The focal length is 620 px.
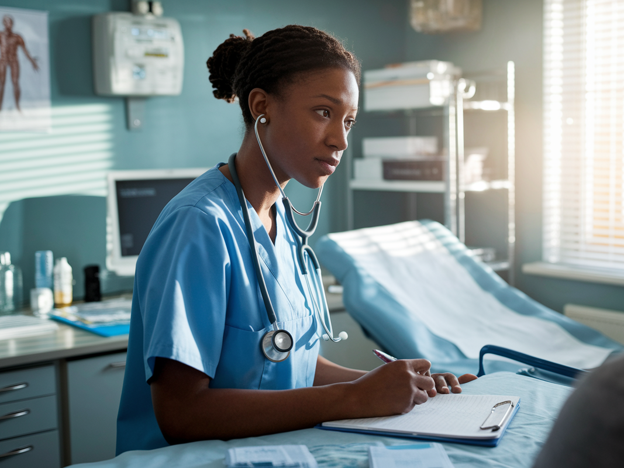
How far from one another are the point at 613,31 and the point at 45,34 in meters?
2.33

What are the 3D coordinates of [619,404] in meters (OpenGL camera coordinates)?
(0.21, -0.12, -0.42)

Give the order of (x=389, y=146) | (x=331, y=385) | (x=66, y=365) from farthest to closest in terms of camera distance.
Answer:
(x=389, y=146) > (x=66, y=365) > (x=331, y=385)

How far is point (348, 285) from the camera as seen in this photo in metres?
2.26

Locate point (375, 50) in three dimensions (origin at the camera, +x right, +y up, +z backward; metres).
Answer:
(0.34, 0.99, -3.35)

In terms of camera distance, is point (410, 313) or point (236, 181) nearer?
point (236, 181)

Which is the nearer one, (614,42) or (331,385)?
(331,385)

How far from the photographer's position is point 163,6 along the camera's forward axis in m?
2.68

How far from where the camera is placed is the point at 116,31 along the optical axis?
8.07ft

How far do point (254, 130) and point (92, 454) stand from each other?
1318 millimetres

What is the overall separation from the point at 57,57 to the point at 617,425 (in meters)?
2.50

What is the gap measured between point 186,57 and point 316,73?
1.79 metres

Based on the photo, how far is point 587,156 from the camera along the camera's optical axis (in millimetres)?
2776

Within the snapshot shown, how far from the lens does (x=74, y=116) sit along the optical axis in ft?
8.27

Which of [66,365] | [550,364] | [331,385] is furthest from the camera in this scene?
[66,365]

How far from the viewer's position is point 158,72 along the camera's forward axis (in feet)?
8.46

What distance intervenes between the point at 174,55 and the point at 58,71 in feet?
1.48

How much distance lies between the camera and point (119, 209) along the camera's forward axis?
2467 millimetres

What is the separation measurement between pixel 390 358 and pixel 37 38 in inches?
76.9

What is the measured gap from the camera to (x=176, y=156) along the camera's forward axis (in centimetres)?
278

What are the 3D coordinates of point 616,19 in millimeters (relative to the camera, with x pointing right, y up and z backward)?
(1304, 922, -2627)

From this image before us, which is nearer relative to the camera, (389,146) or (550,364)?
(550,364)

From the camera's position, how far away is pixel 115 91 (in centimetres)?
249
